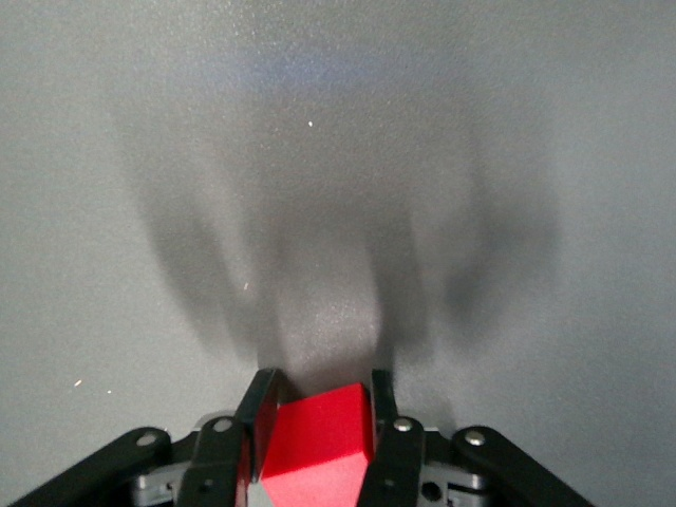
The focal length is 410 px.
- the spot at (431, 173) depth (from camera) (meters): 0.133
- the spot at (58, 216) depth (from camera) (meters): 0.139
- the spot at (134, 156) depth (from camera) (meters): 0.133
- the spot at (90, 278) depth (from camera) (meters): 0.145
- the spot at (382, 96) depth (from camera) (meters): 0.128
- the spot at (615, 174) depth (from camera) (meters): 0.132
